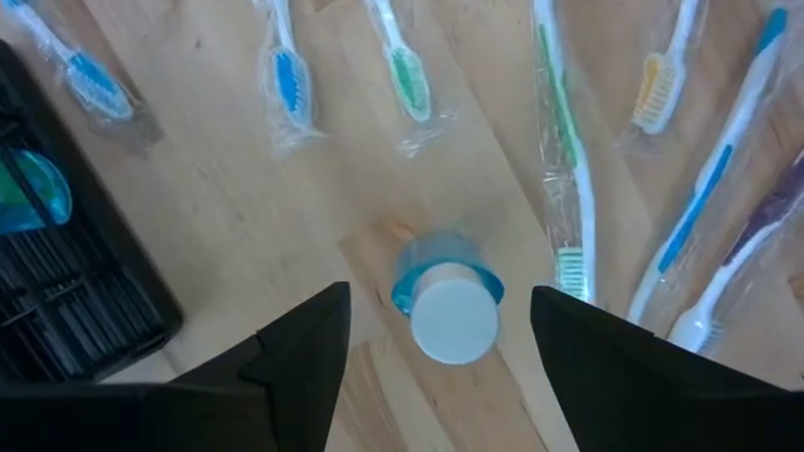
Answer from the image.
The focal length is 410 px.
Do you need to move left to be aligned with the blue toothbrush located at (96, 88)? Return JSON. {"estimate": true}
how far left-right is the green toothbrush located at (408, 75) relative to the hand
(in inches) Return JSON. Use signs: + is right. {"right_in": -0.4}
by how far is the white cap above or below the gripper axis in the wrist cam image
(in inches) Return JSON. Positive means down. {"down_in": 0.3}
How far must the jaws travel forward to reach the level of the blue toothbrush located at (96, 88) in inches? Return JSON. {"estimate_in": 3.5}
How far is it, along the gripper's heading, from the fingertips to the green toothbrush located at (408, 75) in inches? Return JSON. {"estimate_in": 4.2}
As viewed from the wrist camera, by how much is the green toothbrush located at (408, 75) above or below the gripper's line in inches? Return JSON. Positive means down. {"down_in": -2.3}
